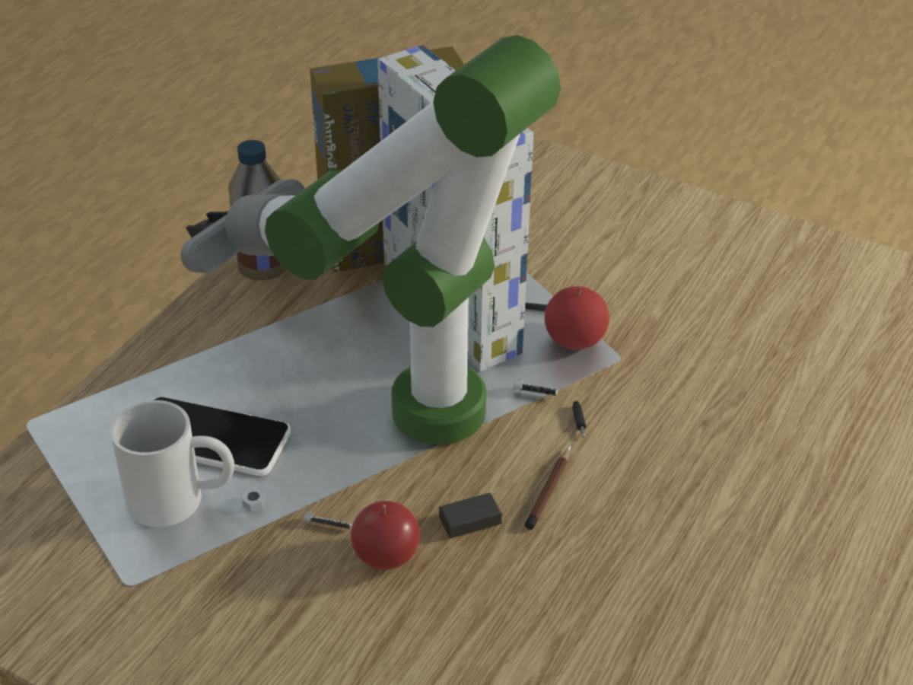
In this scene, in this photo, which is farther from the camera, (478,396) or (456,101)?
(478,396)

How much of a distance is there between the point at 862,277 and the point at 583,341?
1.189 feet

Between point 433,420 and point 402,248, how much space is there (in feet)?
0.794

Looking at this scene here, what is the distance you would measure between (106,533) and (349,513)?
0.226m

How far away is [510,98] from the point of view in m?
1.130

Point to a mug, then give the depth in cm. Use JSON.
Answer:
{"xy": [165, 472], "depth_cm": 129.5}

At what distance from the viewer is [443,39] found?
11.959 feet

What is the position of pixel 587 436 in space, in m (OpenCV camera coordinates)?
(0.131, 0.094, 1.435)

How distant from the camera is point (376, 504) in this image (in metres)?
1.291

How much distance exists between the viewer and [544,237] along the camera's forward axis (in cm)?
168.6

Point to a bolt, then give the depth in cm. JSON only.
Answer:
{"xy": [532, 388], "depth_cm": 147.1}

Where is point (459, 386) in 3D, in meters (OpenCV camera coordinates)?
(0.003, 0.043, 1.405)

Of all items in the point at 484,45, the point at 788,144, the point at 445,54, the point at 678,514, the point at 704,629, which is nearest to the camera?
the point at 704,629

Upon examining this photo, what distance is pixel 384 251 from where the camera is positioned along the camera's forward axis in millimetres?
1605

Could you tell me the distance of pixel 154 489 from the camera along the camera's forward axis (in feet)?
4.280

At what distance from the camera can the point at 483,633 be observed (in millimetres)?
1250

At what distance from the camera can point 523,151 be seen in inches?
53.23

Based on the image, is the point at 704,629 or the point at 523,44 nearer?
the point at 523,44

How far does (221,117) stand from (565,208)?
180.3 cm
